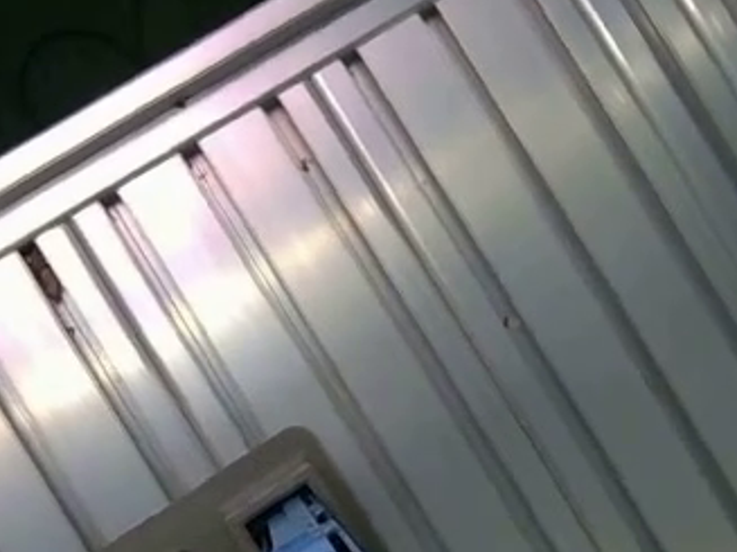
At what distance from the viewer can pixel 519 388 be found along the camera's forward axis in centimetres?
38.7

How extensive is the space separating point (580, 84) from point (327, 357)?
0.16 metres

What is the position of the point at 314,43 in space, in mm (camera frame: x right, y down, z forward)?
(-24, -98, 396)

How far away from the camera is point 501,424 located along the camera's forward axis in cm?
38.3

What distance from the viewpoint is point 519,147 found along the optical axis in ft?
1.33

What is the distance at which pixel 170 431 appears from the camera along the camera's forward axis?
0.36 metres

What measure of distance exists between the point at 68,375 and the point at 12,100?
939 millimetres

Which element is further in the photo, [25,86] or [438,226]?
[25,86]

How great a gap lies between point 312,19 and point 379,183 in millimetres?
77

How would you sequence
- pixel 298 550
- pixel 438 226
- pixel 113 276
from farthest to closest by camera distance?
pixel 438 226 → pixel 113 276 → pixel 298 550

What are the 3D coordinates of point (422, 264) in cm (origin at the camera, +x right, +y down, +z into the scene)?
(2.2, -0.4, 39.1)

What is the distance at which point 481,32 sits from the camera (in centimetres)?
40.9

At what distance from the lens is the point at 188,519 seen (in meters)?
0.35

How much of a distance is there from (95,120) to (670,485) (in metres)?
0.29

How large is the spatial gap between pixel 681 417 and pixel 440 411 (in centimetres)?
10.5

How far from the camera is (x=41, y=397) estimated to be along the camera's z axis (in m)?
0.36

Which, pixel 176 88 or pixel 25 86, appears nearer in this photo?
pixel 176 88

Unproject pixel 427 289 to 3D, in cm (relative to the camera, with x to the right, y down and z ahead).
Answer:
(2.4, 0.6, 38.8)

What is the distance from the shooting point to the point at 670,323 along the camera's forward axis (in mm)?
400

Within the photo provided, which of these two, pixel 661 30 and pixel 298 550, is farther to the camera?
pixel 661 30

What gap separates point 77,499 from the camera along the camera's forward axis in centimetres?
35.3

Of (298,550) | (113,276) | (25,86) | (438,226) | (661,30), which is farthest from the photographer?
(25,86)

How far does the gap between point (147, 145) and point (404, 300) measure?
0.417ft
